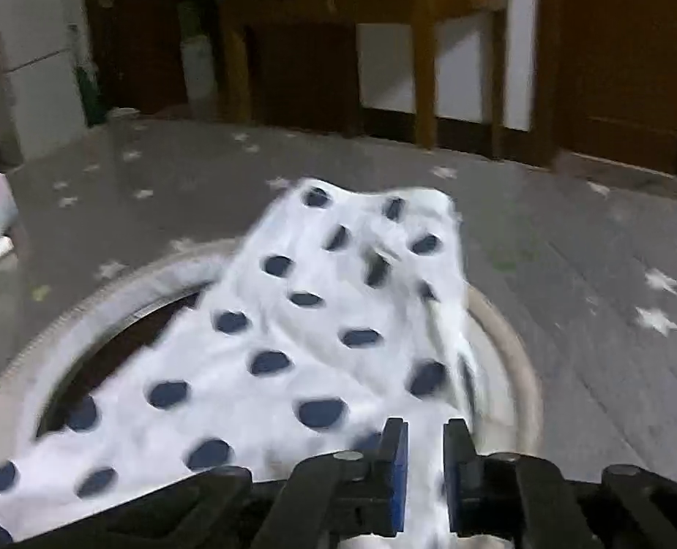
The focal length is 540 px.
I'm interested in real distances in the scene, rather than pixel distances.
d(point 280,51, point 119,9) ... 1.53 metres
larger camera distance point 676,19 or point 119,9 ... point 119,9
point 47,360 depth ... 0.32 metres
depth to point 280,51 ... 2.59 metres
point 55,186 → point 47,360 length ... 0.34 metres
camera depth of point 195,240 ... 0.42 metres
